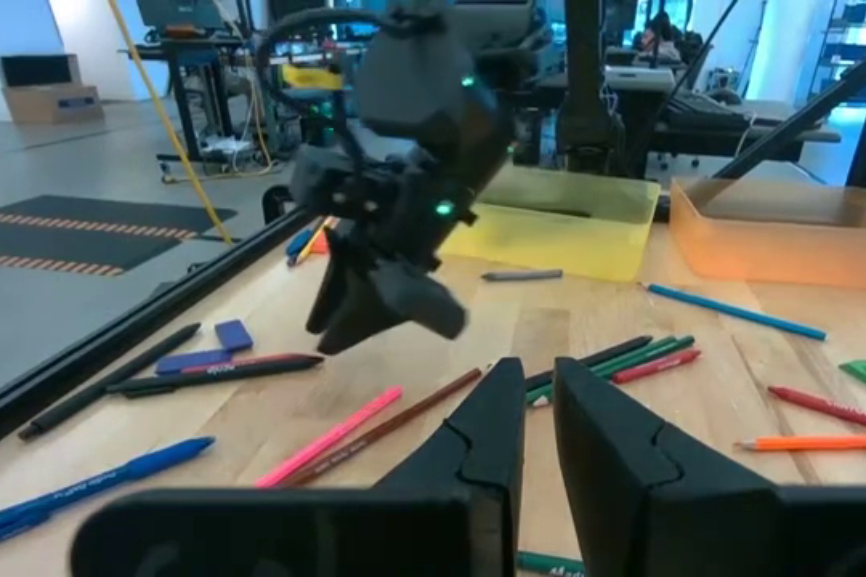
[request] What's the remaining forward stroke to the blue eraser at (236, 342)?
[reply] 28.1 centimeters
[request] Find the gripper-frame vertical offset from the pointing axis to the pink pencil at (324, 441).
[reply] down 13.9 centimeters
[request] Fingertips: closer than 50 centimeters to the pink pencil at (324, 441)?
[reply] yes
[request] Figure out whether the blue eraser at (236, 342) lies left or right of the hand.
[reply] left
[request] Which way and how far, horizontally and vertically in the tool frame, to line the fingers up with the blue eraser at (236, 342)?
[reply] left 21.7 centimeters / down 12.3 centimeters
